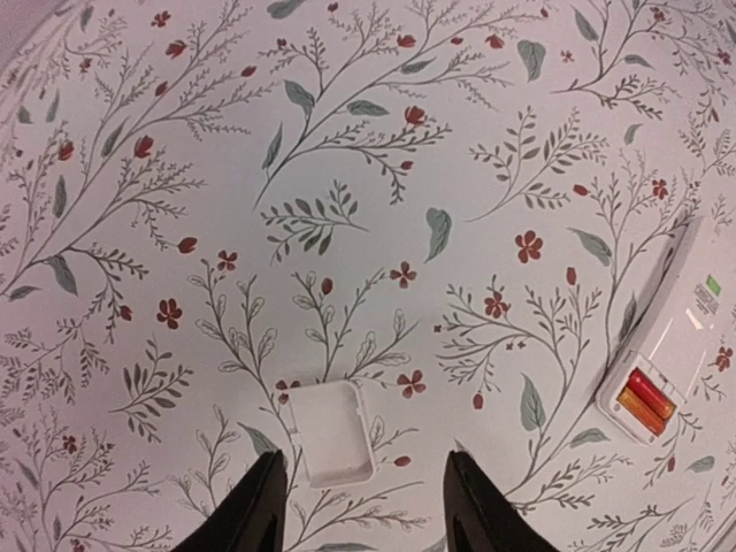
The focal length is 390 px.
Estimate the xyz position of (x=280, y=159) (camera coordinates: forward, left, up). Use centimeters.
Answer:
(20.5, 4.6, 6.0)

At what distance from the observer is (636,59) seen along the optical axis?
7.98 inches

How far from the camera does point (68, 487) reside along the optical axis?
0.626 feet

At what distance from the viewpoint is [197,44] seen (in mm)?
217

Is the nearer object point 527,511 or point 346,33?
point 527,511

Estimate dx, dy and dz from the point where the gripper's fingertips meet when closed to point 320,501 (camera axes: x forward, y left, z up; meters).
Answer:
(0.093, 0.024, -0.072)

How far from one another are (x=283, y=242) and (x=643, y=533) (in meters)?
0.293

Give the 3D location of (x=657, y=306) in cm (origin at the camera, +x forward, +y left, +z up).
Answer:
(17.9, -16.5, -2.0)

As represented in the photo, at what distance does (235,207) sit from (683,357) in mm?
266

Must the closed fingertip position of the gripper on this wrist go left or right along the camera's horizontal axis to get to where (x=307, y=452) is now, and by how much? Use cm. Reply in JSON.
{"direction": "left", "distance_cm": 3.0}

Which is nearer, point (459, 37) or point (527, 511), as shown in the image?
point (527, 511)

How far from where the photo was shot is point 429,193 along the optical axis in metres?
0.199

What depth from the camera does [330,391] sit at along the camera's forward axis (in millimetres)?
191

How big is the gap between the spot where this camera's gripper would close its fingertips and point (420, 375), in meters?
0.101

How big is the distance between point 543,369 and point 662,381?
7.5 centimetres

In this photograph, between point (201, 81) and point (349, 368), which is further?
point (201, 81)

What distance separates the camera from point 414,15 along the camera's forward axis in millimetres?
211

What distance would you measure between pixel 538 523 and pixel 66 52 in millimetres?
480

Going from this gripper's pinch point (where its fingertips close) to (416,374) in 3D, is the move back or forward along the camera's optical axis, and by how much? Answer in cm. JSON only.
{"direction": "forward", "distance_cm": 9.8}

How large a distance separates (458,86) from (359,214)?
3.75 inches

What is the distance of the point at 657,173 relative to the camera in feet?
0.638

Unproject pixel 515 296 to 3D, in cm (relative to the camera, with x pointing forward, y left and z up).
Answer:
(19.2, -7.8, -1.3)

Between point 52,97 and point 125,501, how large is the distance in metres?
0.302

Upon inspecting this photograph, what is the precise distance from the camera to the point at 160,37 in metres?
0.220

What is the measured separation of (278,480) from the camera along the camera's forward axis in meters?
0.087
